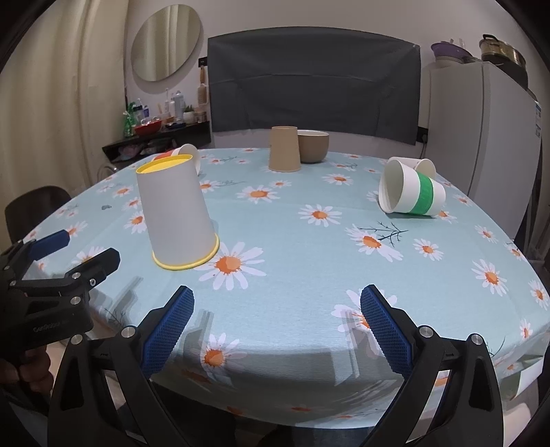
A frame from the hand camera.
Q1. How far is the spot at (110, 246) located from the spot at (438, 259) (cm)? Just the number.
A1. 38.6

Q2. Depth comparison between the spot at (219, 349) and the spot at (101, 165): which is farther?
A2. spot at (101, 165)

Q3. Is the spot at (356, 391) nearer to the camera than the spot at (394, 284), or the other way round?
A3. spot at (356, 391)

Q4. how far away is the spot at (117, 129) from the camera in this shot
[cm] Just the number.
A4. 99.7

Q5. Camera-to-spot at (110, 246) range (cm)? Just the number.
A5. 20.4

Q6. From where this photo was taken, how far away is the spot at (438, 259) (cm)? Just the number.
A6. 18.1

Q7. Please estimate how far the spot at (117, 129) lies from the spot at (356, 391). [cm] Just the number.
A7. 160.5

